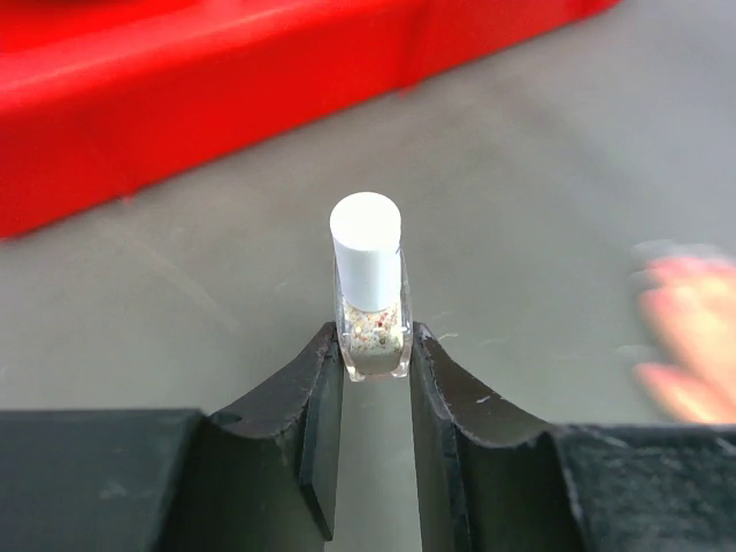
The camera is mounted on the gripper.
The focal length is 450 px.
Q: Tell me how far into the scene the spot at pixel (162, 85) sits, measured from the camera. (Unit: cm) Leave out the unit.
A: 15.6
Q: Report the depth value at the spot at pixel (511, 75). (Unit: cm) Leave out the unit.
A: 27.1
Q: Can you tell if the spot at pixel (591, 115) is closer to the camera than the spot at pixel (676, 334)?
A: No.
